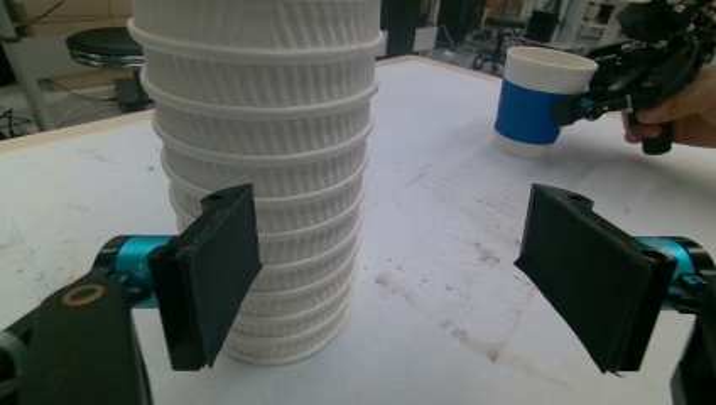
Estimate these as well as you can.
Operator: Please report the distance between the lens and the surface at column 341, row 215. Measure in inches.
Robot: 5.4 inches
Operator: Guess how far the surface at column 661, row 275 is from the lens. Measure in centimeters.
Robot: 6.5 centimeters
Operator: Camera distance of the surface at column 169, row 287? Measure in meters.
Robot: 0.068 meters
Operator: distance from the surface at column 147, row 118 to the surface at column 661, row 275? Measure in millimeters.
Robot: 414 millimeters
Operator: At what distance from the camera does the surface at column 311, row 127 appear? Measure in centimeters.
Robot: 10.9 centimeters
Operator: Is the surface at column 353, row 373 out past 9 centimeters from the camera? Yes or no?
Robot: Yes
